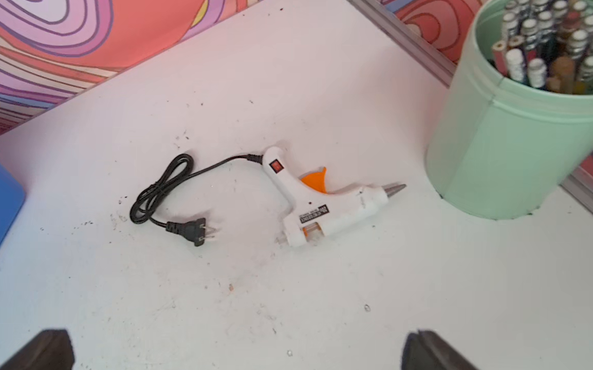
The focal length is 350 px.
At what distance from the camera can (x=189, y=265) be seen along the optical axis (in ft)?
1.198

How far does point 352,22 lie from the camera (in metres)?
0.510

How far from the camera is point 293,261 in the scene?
358 millimetres

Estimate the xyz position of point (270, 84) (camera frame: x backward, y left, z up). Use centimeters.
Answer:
(-47.3, 4.0, 13.2)

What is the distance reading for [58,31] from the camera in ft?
1.521

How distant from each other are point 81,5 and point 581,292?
0.653 meters

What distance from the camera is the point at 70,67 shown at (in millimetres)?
509

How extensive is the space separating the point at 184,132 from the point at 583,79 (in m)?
0.391

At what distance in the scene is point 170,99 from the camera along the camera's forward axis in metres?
0.482

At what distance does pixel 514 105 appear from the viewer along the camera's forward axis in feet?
0.775

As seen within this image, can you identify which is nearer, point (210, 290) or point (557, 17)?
point (557, 17)

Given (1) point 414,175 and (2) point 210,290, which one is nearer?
(2) point 210,290

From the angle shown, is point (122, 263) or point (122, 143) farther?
point (122, 143)

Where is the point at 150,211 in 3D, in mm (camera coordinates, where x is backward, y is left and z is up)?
(-386, 173, -29)

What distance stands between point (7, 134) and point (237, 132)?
0.394 m

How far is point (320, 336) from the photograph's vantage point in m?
0.325

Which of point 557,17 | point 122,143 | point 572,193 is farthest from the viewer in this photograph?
point 122,143

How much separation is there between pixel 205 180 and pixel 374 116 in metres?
0.217

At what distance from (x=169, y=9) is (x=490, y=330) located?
0.565 metres

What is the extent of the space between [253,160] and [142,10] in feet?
1.050

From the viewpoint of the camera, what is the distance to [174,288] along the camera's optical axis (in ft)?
1.163

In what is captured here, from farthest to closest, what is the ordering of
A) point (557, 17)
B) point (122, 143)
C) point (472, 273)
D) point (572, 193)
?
point (122, 143) → point (572, 193) → point (472, 273) → point (557, 17)

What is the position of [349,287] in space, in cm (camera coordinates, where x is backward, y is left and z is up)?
(-34.2, -4.5, -8.8)
